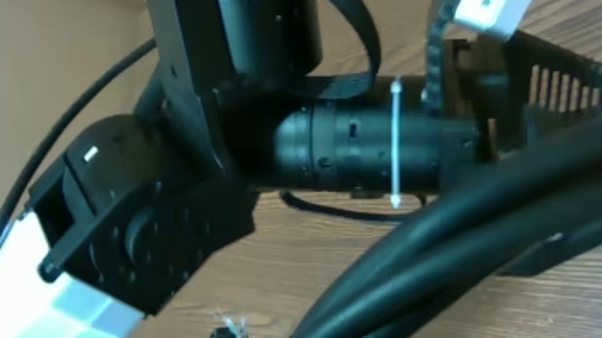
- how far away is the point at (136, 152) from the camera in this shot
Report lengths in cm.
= 23.2
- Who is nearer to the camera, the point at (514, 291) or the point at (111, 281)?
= point at (111, 281)
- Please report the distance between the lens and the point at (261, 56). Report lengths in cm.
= 22.3
